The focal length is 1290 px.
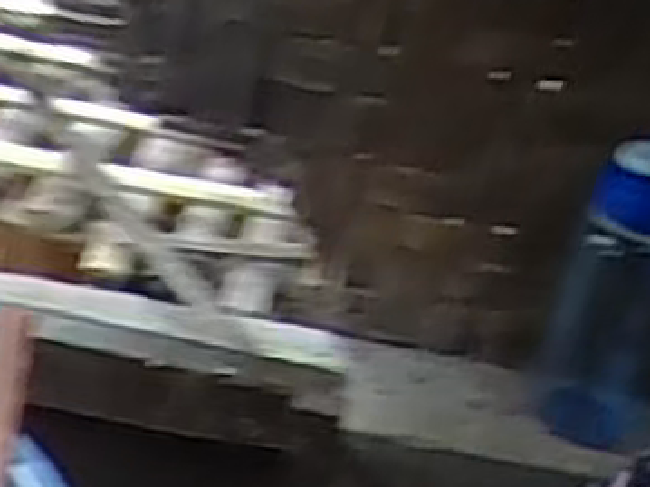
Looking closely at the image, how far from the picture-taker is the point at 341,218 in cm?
86.5

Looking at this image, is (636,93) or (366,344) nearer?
(636,93)

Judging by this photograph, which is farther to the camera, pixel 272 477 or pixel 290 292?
pixel 290 292

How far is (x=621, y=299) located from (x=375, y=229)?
169mm

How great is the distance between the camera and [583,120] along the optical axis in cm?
79.4

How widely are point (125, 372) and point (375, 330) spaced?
0.767ft

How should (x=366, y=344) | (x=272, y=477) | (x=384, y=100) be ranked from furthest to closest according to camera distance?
1. (x=366, y=344)
2. (x=384, y=100)
3. (x=272, y=477)

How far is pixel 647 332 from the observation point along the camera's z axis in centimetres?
82.7

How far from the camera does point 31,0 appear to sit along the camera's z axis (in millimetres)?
1198

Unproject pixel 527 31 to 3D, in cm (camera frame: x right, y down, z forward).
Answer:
(11.6, -12.2, 75.9)

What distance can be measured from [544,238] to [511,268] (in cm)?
3.1

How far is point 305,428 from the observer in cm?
68.9

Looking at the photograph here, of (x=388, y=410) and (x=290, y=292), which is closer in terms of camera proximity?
(x=388, y=410)

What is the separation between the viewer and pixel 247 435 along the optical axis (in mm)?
719

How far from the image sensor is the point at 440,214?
85.1 cm

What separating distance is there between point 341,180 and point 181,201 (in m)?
0.176

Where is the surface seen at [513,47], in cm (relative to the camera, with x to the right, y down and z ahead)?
(10.9, -11.4, 76.7)

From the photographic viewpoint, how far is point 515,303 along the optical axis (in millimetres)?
873

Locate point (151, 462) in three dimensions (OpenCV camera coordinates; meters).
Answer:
(-0.103, 0.130, 0.757)

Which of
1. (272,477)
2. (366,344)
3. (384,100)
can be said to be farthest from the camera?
(366,344)

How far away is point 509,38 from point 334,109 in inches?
4.72

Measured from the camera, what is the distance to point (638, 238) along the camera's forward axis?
0.764m

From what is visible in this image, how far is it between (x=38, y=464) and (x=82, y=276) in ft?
0.949
